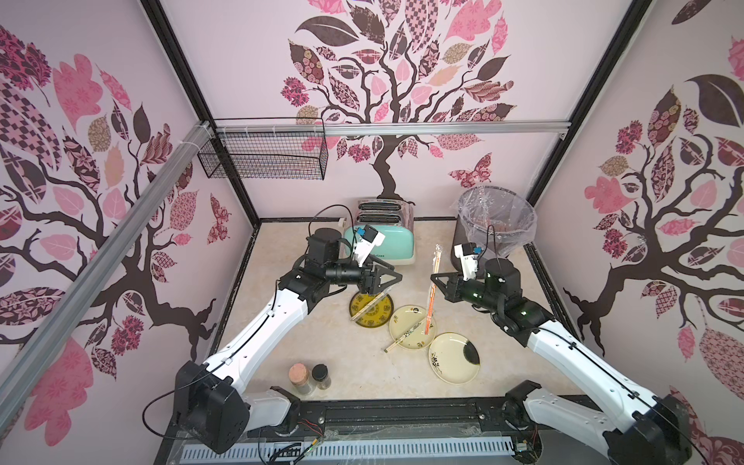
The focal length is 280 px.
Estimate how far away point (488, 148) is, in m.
1.041
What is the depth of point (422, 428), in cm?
73.9
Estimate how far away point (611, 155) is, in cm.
80.3
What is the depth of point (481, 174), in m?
1.137
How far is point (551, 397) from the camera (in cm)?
61.4
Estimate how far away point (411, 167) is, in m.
1.101
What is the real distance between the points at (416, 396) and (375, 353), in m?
0.167
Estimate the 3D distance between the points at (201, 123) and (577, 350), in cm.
112.6
